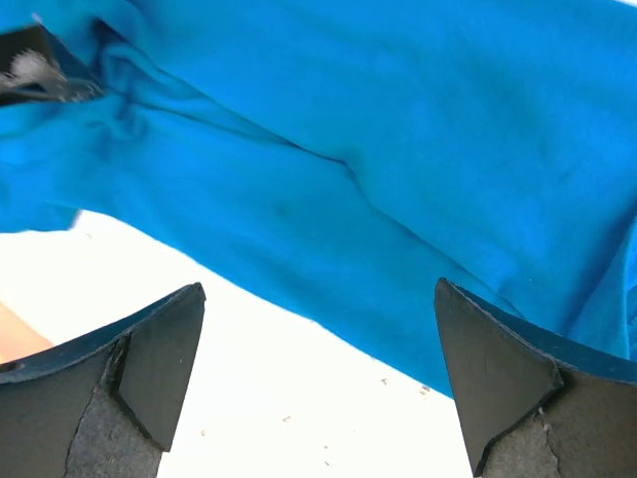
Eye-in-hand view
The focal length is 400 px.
between the point at <575, 379> and the point at <585, 251> which is further from camera
Answer: point at <585, 251>
between the point at <382, 219> and the point at <186, 106> which is further from camera
Answer: point at <186, 106>
between the point at <242, 237> and the point at <435, 120> which is further from camera
Answer: point at <242, 237>
Work out how far the point at <66, 231> is from the camera's viewpoint. Report lengths in centimetres. Leave out the unit.
Answer: 35.8
So how far is the point at <66, 231> from the point at <585, 251>? Report lengths in centimetres. Leave out the unit.
Answer: 39.0
